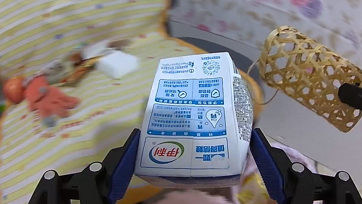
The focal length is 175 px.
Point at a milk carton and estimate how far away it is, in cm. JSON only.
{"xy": [195, 117], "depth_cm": 11.2}
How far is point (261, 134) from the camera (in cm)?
10.1
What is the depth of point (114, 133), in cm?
23.5
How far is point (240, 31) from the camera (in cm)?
66.7
